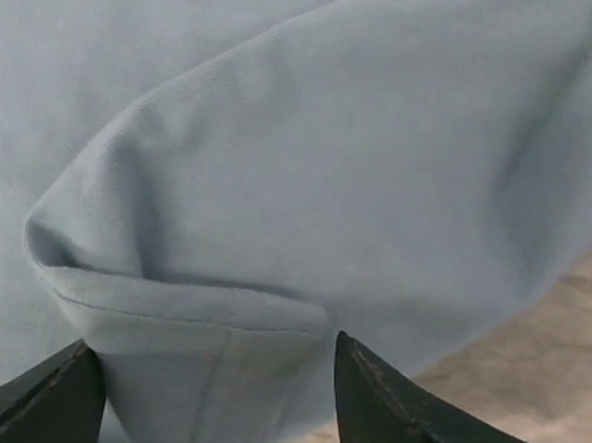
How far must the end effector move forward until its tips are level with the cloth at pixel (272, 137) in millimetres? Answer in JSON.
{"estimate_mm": 45}
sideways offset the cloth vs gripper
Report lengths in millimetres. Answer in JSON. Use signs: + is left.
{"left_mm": -14}
